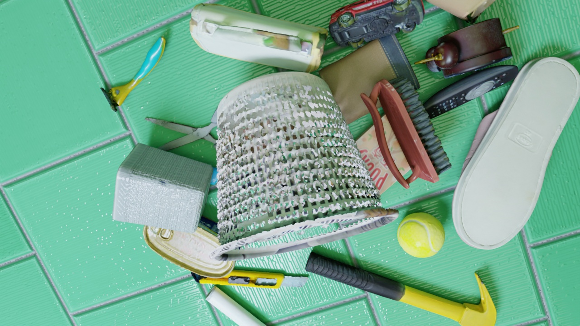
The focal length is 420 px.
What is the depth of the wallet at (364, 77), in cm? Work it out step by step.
Edge pixels: (333, 96), (407, 58)
Physical span across the line of sight ≈ 11.4 cm
Apparent span = √((407 − 333)² + (96 − 58)²) = 83 px
Distance = focal length × physical span / apparent span = 420 × 11.4 / 83 = 57.7 cm
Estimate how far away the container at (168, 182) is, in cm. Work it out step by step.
Edge pixels: (116, 175), (205, 202)
Physical span across the line of sight ≈ 13.3 cm
Apparent span = √((205 − 116)² + (202 − 175)²) = 93 px
Distance = focal length × physical span / apparent span = 420 × 13.3 / 93 = 60.1 cm
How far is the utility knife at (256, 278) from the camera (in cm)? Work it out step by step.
Edge pixels: (191, 274), (305, 282)
Physical span across the line of sight ≈ 18.4 cm
Apparent span = √((305 − 191)² + (282 − 274)²) = 114 px
Distance = focal length × physical span / apparent span = 420 × 18.4 / 114 = 67.8 cm
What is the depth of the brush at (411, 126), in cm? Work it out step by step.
Edge pixels: (382, 79), (431, 182)
Physical span across the line of sight ≈ 14.8 cm
Apparent span = √((431 − 382)² + (182 − 79)²) = 114 px
Distance = focal length × physical span / apparent span = 420 × 14.8 / 114 = 54.5 cm
